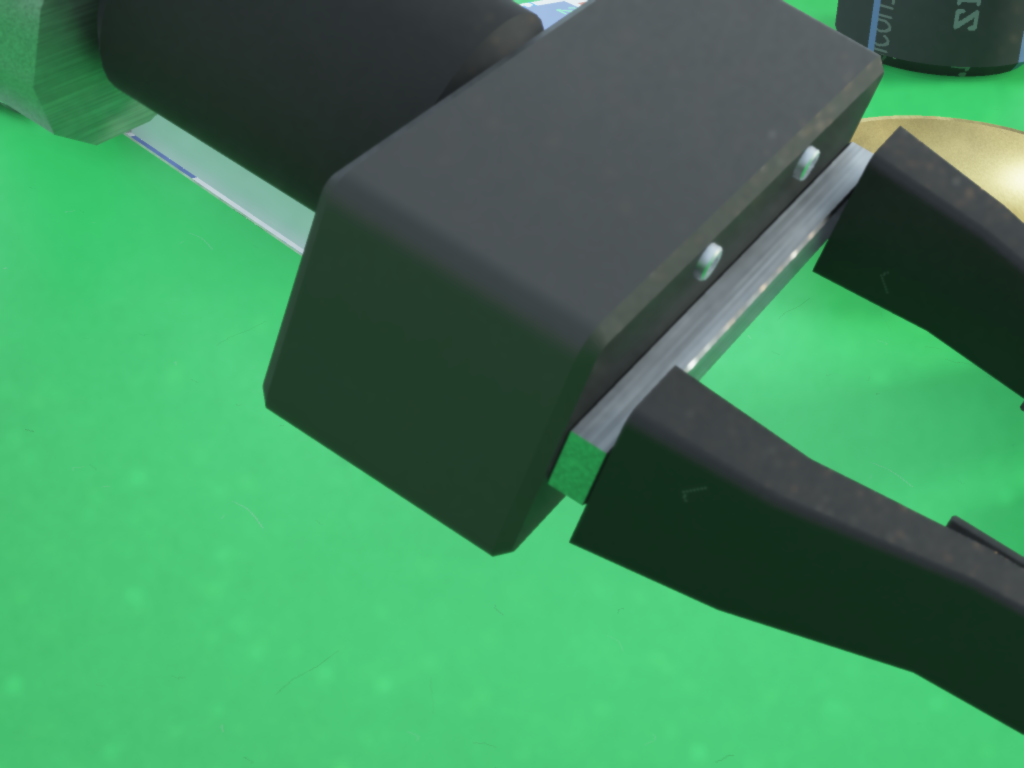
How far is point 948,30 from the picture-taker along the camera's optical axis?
2.682 ft

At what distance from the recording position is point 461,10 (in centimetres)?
27.4

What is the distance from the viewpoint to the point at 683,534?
241 mm

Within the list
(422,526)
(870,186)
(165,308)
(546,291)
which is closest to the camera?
(546,291)

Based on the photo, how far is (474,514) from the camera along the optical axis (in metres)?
0.250

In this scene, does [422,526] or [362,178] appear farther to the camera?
[422,526]

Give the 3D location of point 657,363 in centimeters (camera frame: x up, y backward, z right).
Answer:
(0.3, -25.5, 1.8)

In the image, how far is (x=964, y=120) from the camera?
70.9 centimetres

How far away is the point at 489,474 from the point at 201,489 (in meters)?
0.274

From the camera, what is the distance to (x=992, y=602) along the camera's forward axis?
0.774 feet

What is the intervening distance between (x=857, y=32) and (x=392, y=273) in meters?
0.637

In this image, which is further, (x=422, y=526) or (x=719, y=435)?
(x=422, y=526)

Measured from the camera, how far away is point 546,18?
0.793 metres

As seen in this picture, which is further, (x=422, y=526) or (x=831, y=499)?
(x=422, y=526)

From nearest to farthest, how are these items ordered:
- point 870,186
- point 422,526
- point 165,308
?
point 870,186 → point 422,526 → point 165,308

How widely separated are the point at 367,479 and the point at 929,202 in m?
0.248

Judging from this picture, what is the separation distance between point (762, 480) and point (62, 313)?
394 mm

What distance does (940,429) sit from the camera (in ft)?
1.827

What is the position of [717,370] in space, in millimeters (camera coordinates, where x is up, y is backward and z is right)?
(4, -582, 59)

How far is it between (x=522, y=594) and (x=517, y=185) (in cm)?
23.7

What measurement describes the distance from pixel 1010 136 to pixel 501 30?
46.4 centimetres

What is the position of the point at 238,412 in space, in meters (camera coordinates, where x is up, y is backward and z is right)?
(-0.008, -0.545, -0.074)

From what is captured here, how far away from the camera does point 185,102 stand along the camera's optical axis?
0.933ft
